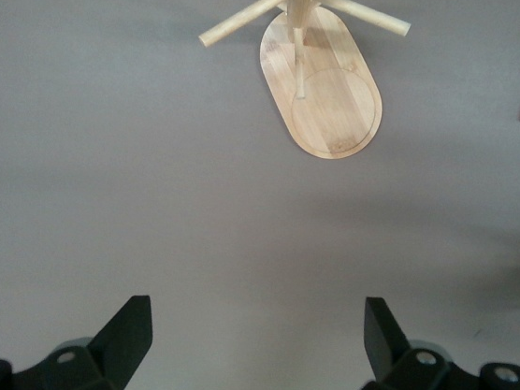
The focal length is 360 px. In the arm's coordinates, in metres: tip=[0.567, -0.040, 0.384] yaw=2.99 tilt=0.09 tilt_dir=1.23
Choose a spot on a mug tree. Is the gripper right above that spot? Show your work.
Mug tree: pixel (324, 93)
Spot straight below the gripper: (278, 175)
Offset right in the picture: about 0.068 m
Offset up in the picture: about 0.120 m
Picture right, in the arm's axes = (cos(yaw), sin(yaw)) = (cos(2.99), sin(2.99)) = (-0.989, 0.151)
Picture up, in the arm's axes = (-sin(yaw), cos(yaw)) = (-0.151, -0.989)
Move = offset right * picture right + offset up * picture up = 0.068 * (-0.989, 0.151) + 0.120 * (-0.151, -0.989) = (-0.085, -0.108) m
New position = tip + move = (0.567, -0.040) + (-0.085, -0.108) = (0.482, -0.148) m
Length of the move = sqrt((-0.085)^2 + (-0.108)^2) = 0.137 m
Lined up (within 0.02 m)? 0.137 >= 0.02, so no
